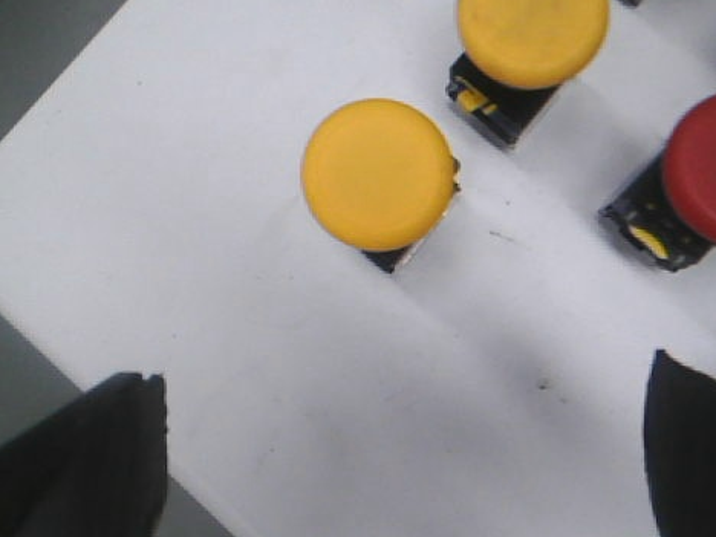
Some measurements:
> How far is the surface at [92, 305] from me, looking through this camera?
About 10.5 inches
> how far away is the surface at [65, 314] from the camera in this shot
About 10.5 inches
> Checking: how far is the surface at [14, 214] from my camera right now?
About 10.7 inches
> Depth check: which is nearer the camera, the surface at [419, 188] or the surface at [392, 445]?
The surface at [419, 188]
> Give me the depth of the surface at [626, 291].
About 9.6 inches
